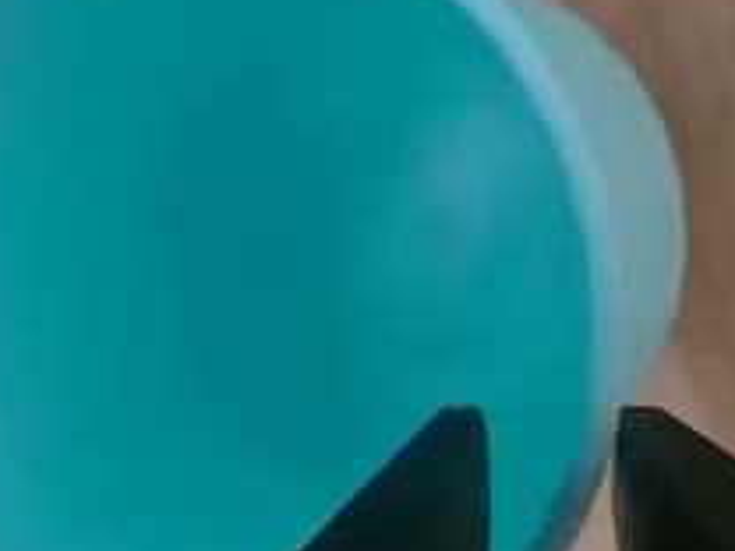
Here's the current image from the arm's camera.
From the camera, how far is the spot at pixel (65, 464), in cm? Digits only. 14.2
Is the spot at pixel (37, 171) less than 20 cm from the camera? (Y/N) Y
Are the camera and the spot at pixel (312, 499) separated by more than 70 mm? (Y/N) Y
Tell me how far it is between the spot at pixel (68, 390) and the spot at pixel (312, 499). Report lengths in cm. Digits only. 3.9
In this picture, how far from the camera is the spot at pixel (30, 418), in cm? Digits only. 14.1
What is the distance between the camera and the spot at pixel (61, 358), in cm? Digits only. 14.7
